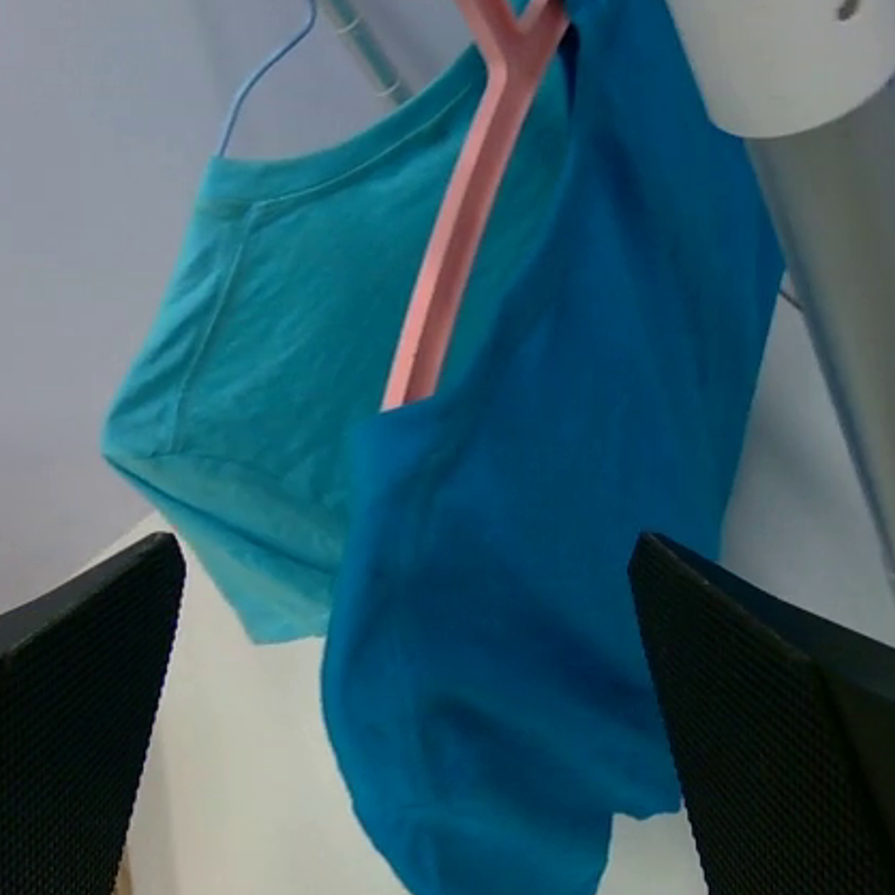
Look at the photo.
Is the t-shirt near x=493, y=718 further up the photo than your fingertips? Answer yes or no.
No.
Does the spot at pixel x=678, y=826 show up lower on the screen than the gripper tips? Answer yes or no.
Yes.
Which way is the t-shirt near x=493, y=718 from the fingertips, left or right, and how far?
About 2.9 centimetres right.
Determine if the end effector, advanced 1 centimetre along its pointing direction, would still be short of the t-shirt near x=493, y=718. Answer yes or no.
Yes
